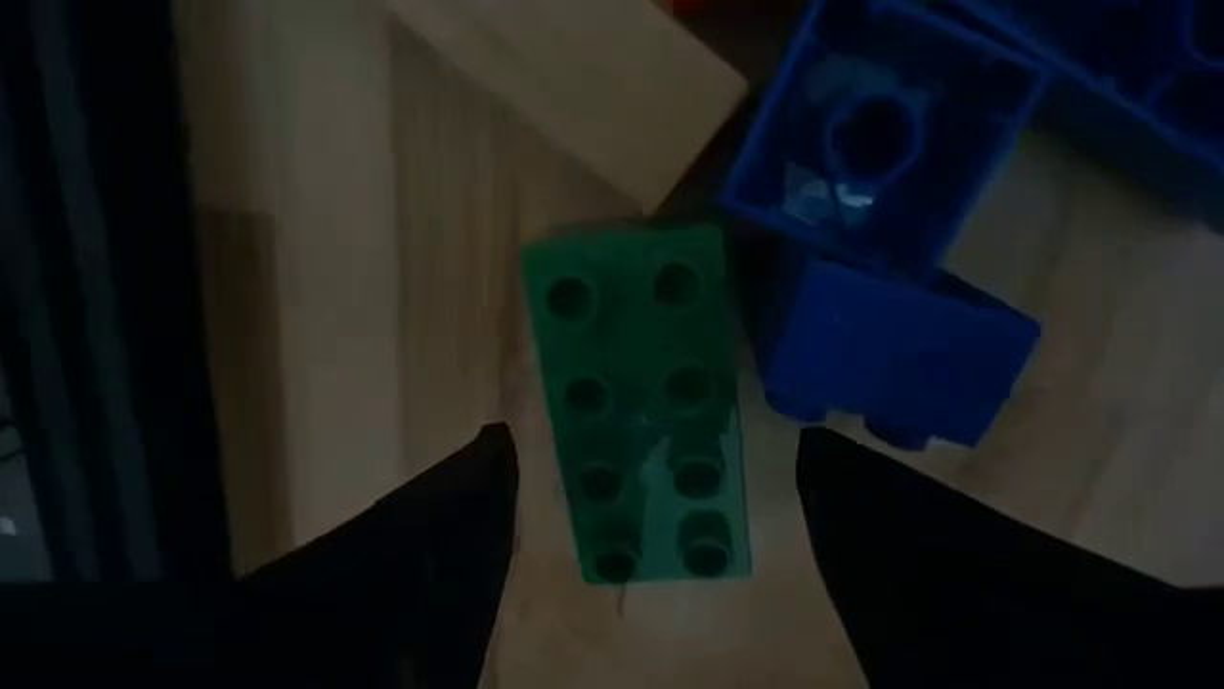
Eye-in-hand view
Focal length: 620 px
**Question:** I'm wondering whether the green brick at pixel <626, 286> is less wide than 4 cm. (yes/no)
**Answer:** yes

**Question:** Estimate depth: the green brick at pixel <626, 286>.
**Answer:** 9.4 cm

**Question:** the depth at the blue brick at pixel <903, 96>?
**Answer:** 8.0 cm

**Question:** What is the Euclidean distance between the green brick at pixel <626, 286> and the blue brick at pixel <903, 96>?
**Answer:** 4.5 cm

